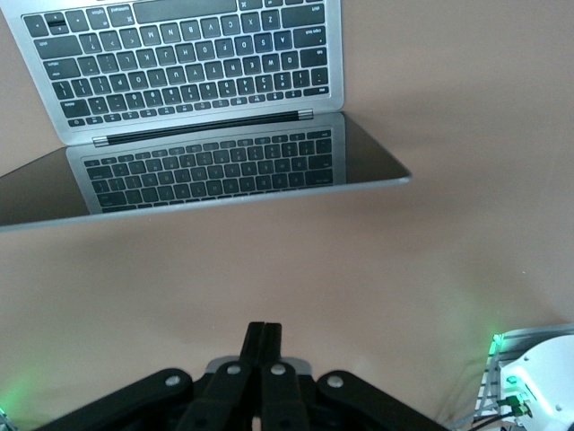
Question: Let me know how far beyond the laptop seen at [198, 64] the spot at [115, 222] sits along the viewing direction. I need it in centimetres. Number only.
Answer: 8.5

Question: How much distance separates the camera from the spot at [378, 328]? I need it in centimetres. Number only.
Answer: 53.5

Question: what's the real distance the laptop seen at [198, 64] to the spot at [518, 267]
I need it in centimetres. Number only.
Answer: 50.1

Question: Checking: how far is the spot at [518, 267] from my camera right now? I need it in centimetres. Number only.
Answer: 49.7

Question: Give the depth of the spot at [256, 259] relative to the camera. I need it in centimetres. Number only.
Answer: 46.0

